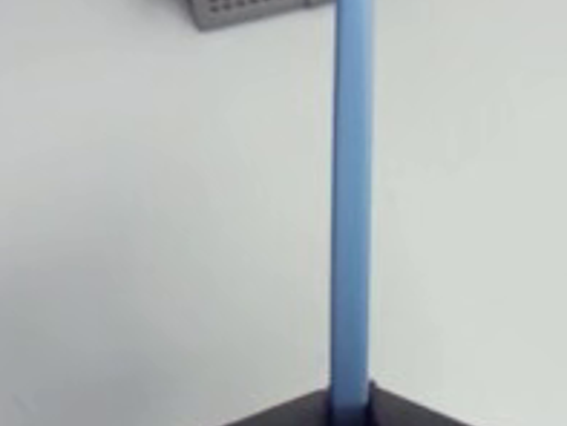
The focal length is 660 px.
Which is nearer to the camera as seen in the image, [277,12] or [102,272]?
[102,272]

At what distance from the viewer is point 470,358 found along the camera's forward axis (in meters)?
0.260

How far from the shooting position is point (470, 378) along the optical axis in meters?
0.255

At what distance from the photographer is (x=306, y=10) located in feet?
1.177

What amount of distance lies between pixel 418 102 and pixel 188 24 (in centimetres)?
13.9

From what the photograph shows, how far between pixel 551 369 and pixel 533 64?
167mm

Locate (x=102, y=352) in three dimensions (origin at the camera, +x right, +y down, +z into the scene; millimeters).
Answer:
(-80, 60, 275)

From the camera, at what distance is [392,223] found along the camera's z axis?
0.292 m

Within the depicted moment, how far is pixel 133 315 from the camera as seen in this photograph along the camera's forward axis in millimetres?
282

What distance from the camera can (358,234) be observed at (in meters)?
0.091

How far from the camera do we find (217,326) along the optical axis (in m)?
0.277

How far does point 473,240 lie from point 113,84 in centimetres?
20.5

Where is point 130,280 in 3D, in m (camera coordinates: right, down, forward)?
(-0.069, 0.030, 0.290)

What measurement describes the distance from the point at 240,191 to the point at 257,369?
8.6cm

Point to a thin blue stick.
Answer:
(346, 179)

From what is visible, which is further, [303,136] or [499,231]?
[303,136]

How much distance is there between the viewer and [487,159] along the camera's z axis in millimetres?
304

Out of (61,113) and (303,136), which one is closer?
(303,136)
